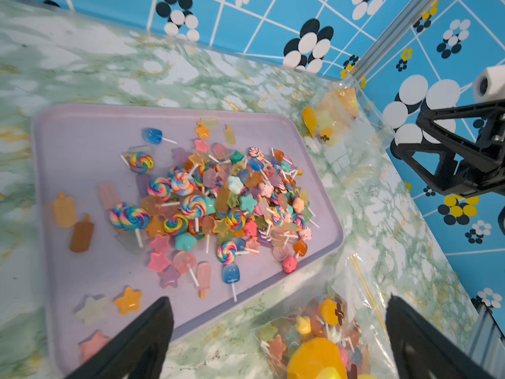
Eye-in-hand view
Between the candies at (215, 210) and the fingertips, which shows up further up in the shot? The candies at (215, 210).
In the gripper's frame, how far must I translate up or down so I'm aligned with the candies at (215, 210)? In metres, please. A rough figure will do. 0.07 m down.
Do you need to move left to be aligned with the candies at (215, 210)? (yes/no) yes
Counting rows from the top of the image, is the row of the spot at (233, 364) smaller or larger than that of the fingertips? Larger.
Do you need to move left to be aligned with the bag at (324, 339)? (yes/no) no
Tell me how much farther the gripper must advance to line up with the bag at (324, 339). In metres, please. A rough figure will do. 0.09 m forward.
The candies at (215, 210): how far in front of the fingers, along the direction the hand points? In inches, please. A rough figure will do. Roughly 7 in.
